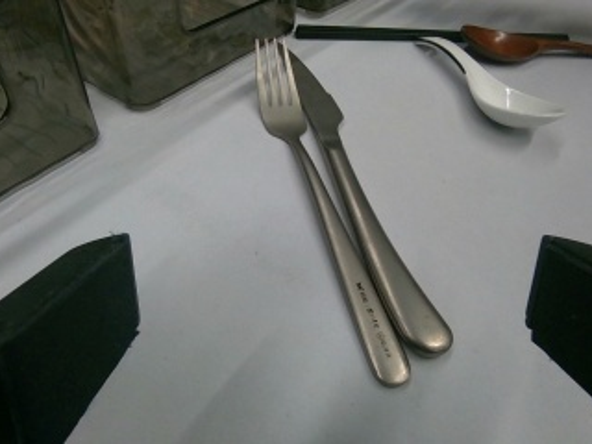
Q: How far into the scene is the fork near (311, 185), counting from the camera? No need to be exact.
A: 19 cm.
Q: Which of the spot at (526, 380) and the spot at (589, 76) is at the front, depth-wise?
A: The spot at (526, 380).
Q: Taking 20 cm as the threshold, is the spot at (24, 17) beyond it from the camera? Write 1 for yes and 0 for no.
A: 0
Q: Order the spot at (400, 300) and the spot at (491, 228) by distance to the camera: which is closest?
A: The spot at (400, 300).
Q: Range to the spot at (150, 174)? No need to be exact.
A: 19 cm.
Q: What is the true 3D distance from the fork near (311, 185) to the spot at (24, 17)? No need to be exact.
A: 13 cm.
